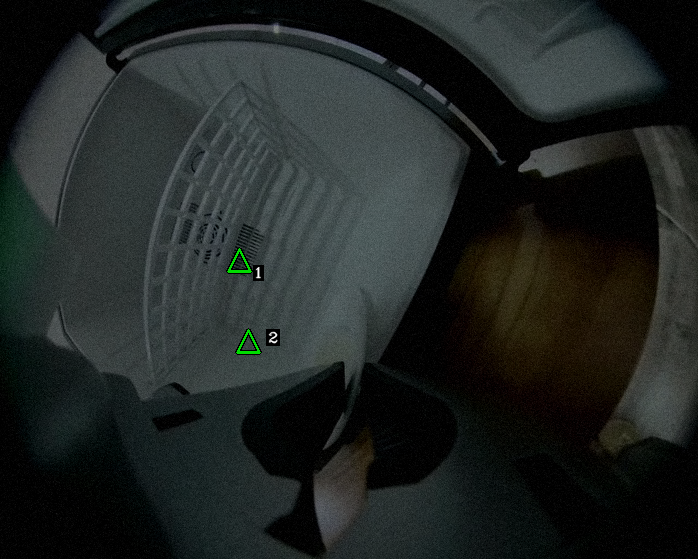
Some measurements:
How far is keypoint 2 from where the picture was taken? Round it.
I'd say 0.29 m.
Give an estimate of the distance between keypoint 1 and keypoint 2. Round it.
Best guess: 0.16 m.
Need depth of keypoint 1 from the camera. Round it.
Estimated at 0.26 m.
